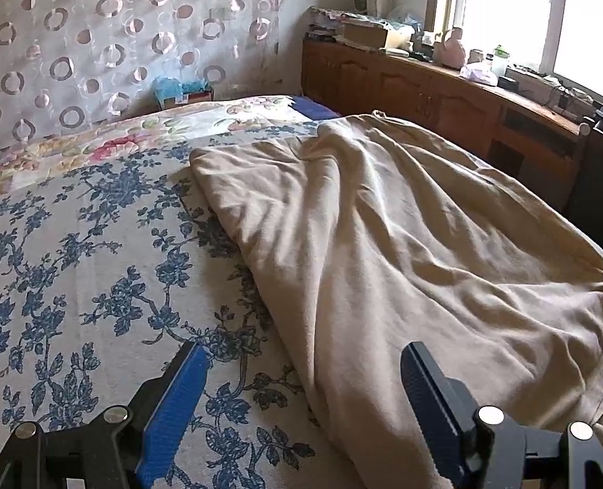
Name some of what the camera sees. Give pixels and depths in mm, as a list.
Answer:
- blue-flowered bedspread [38,290]: 177 mm
- circle-patterned curtain [104,39]: 1393 mm
- large beige garment [399,247]: 207 mm

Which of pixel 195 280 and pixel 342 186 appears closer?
pixel 195 280

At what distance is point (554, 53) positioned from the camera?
1105mm

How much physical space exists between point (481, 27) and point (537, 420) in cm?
203.4

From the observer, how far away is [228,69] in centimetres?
187.9

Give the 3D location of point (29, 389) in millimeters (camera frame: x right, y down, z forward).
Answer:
(-146, 74, 124)

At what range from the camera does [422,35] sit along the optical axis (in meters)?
1.571

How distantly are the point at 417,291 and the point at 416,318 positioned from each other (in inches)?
0.90

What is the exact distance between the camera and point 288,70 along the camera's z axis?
207.5cm

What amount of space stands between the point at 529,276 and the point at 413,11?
2080 mm

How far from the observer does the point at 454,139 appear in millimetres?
1352

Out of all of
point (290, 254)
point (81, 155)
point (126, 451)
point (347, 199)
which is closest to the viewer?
point (126, 451)

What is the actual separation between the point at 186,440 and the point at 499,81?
176.1 cm

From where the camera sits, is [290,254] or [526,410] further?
[290,254]

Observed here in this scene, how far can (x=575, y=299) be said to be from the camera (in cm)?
17.5

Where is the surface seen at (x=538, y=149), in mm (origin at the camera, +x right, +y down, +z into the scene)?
(907, -382, 1035)

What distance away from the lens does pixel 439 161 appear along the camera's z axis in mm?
297

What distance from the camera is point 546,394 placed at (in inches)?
4.67
